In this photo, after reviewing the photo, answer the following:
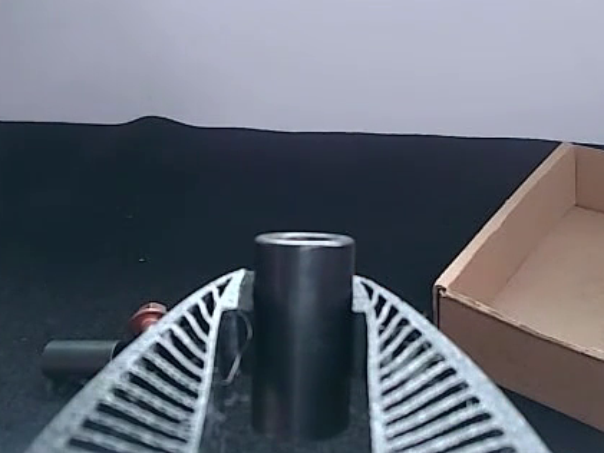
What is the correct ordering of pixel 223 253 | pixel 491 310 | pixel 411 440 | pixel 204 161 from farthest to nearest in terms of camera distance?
pixel 204 161
pixel 223 253
pixel 491 310
pixel 411 440

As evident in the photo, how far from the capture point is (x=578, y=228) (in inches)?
13.80

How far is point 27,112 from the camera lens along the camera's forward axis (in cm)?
58.8

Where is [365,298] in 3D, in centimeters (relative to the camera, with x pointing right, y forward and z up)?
(1.2, 12.5, -1.4)

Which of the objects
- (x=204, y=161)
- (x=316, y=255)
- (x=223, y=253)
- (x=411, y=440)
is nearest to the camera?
(x=411, y=440)

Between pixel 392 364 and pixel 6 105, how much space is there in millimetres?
577

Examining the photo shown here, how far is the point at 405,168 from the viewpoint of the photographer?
0.437 m

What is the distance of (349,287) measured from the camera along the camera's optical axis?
0.409 ft

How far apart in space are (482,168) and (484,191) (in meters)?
0.030

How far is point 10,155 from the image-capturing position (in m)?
0.533

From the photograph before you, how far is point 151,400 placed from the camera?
3.76 inches

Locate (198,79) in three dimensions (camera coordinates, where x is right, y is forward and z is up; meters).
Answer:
(-0.082, 0.512, 0.116)

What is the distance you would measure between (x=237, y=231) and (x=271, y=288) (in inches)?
10.89

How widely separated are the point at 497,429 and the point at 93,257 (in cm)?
33.7

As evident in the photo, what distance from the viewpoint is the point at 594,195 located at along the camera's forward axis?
36.0 centimetres

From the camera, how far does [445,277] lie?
0.884 ft

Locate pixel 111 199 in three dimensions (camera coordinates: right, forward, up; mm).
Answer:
(-131, 450, 18)

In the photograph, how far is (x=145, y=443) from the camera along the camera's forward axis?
0.293 ft

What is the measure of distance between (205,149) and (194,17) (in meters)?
0.099

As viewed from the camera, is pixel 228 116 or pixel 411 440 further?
pixel 228 116

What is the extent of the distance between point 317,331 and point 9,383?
0.244 meters

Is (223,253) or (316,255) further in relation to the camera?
(223,253)
